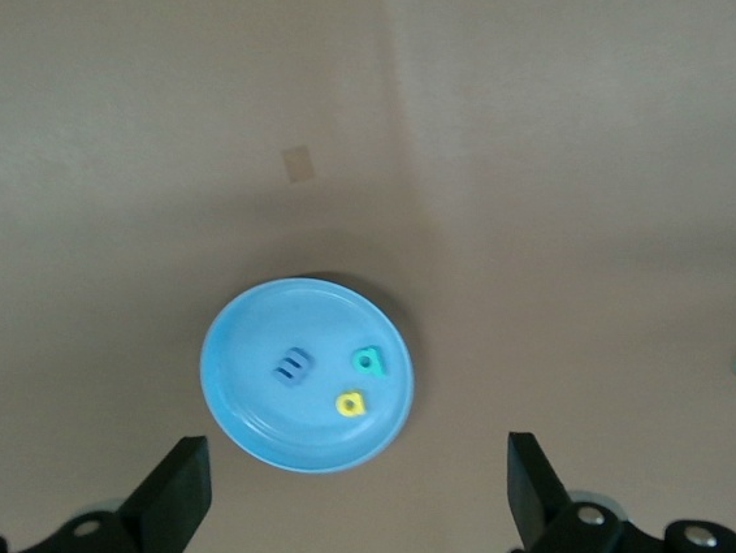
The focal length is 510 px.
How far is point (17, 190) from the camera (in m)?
0.465
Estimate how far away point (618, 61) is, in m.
0.414
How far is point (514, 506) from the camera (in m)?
0.143
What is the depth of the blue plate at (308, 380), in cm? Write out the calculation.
Actual size ~ 19.8 cm
Opposite edges: (202, 375), (412, 375)
Apparent size = 412 - 202 = 210 px
Distance from the camera = focal length * actual size / apparent size = 510 * 19.8 / 210 = 48.1 cm
